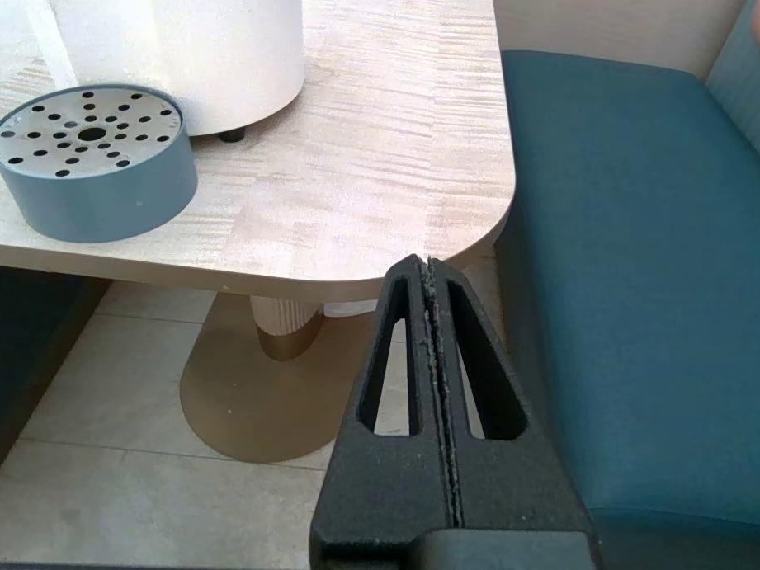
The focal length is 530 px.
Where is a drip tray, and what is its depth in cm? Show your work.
Location: (92, 160)
Endpoints: (7, 185), (189, 140)
Span in the image = √((189 - 7)² + (185 - 140)²) = 187 px
Actual span ≈ 11.0 cm
Depth = focal length × actual span / span in the image = 530 × 11.0 / 187 = 31.2 cm
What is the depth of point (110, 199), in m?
0.319
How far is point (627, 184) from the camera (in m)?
0.986
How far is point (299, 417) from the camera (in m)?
1.073
